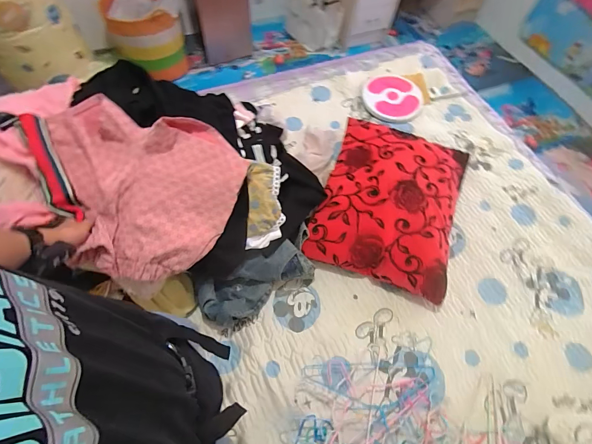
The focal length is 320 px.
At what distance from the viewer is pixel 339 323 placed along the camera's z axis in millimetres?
987

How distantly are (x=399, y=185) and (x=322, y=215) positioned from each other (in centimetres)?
25.2

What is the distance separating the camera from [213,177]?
79.6cm

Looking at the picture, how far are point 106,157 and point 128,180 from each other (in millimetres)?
74

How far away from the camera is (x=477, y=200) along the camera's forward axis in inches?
46.22

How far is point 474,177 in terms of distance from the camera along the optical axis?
1.21m

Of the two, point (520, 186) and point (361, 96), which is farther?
point (361, 96)

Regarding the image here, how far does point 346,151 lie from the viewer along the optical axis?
3.719 ft

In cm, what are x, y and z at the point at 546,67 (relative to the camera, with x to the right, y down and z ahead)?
(154.4, -94.9, 200.3)

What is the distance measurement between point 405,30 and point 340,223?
1.88 metres

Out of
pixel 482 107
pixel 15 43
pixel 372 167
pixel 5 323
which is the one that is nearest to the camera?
pixel 5 323

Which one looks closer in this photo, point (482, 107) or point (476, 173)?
point (476, 173)

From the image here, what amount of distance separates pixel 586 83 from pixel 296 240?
204.8cm

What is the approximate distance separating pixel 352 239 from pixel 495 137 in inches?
30.67

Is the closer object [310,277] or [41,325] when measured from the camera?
[41,325]

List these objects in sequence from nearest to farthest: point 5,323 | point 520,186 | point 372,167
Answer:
point 5,323
point 372,167
point 520,186

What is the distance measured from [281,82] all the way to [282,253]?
2.777 ft

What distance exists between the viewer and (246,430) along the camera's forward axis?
843 mm

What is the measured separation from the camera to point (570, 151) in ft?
5.95

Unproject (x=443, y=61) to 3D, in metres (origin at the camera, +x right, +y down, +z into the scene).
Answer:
(0.672, -0.729, 1.481)

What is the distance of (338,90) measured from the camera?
1388mm

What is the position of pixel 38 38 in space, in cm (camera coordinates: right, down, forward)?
(-122.9, -87.6, 155.4)

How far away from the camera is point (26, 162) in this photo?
67.8 cm
